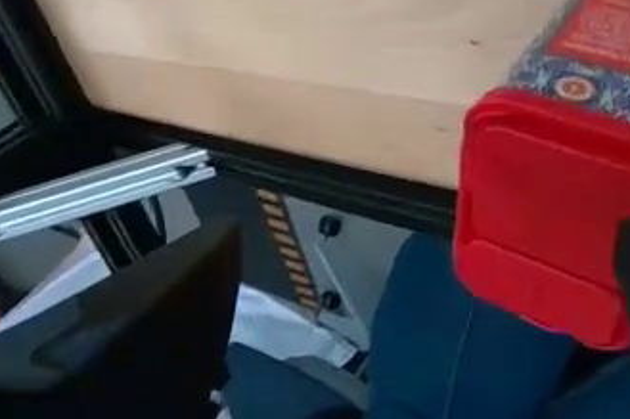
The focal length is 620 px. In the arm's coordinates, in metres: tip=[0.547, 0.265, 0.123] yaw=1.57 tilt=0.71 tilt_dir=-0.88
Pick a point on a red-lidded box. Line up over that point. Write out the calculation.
Red-lidded box: at (583, 136)
Going straight down, the gripper lands at: (509, 146)
Error right in the picture ≈ 0.012 m
Error up in the picture ≈ 0.008 m
Picture right, in the arm's axes = (cos(yaw), sin(yaw)) = (cos(1.57), sin(1.57)) = (0.001, 1.000)
Picture up, in the arm's axes = (-sin(yaw), cos(yaw)) = (-1.000, 0.001)
Move = error right * picture right + error up * picture up = 0.012 * (0.001, 1.000) + 0.008 * (-1.000, 0.001) = (-0.008, 0.012) m
Target = tip + move = (0.547, 0.265) + (-0.008, 0.012) = (0.539, 0.277) m
Distance to move = sqrt((-0.008)^2 + 0.012^2) = 0.014 m
Lined up already (within 0.02 m)? 0.014 < 0.02, so yes
